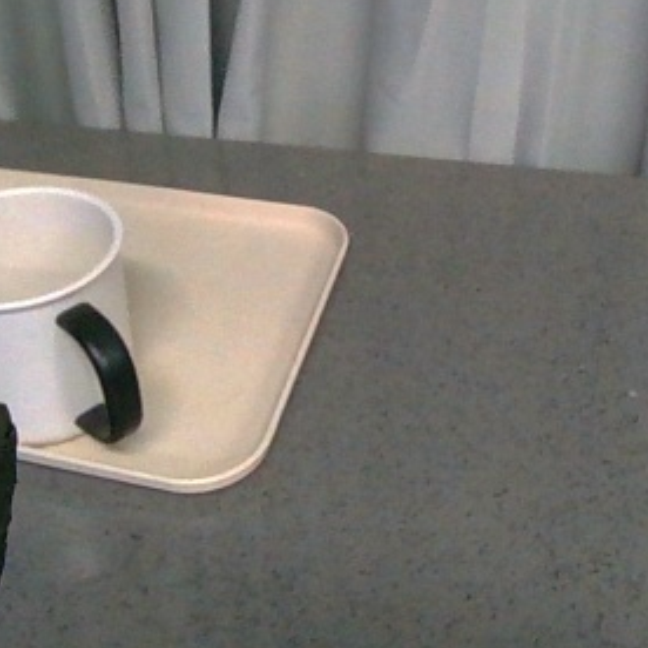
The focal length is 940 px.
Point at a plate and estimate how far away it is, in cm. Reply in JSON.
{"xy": [245, 287], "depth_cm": 53.3}
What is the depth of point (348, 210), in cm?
60.9
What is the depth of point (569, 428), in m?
0.437
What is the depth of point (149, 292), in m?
0.528
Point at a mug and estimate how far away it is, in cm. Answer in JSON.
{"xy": [22, 311], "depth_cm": 38.1}
